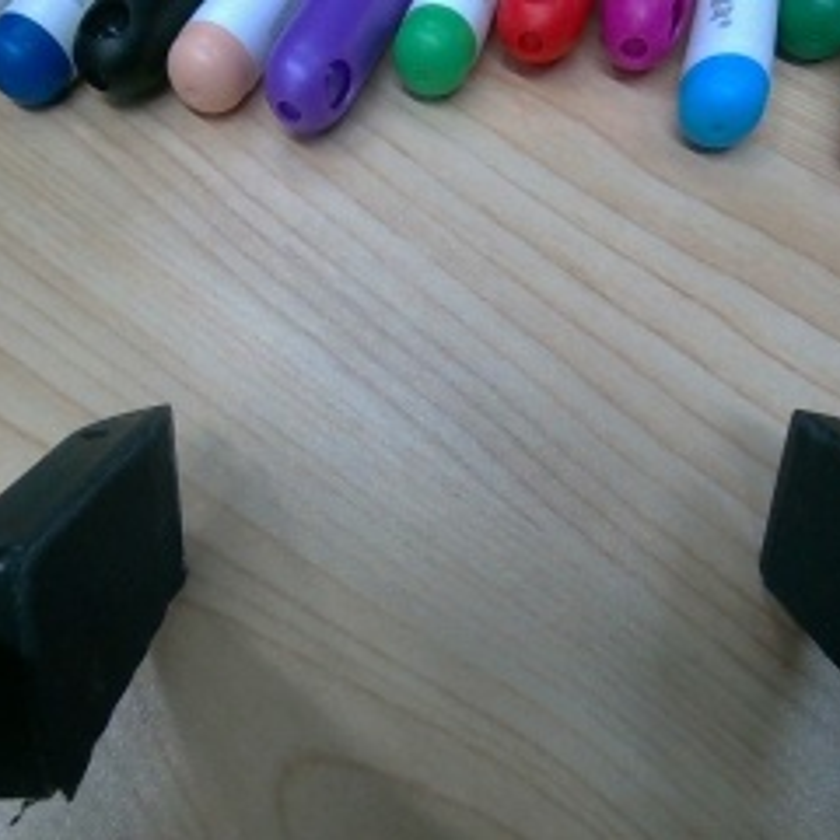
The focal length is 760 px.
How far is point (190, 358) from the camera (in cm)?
11.8
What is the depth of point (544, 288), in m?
0.12
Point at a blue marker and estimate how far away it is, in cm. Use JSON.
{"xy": [729, 43], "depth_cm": 12.9}
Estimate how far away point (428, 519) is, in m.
0.10
